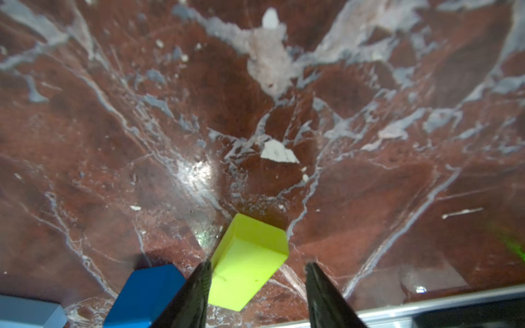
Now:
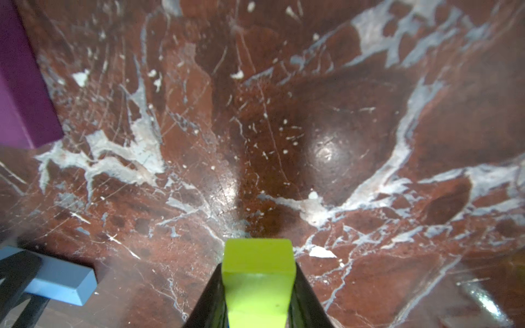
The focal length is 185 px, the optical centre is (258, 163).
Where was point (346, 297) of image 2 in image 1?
[306, 235]
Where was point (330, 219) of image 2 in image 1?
[294, 81]
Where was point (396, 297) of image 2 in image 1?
[367, 236]
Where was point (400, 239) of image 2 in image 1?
[390, 132]
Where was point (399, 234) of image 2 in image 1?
[390, 122]
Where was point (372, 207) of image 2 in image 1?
[361, 60]
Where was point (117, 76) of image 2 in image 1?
out of view
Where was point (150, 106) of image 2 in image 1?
out of view
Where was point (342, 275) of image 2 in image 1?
[305, 196]
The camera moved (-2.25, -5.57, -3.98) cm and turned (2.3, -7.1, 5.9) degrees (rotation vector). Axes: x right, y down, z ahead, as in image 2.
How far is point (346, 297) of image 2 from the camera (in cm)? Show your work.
Same point in image 1: (306, 235)
Lens distortion: small, but non-square pixels can throw off triangulation
Depth by eye ≈ 13.7 cm
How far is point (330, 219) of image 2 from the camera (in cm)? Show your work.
Same point in image 1: (294, 81)
Lens distortion: small
With the camera's turn undone = (294, 81) rotated by (-2.3, 7.1, -5.9) degrees = (309, 83)
Parallax in y = 83 − 219 = -136 px
Pixels from centre = 83 − 163 = -80 px
Depth = (focal length × move down − pixels from centre × move ahead) / parallax = (185 × (-5.57) − (-80) × (-3.98)) / (-136) = (-1030.45 − 318.4) / (-136) = -1348.85 / (-136) = 9.9 cm
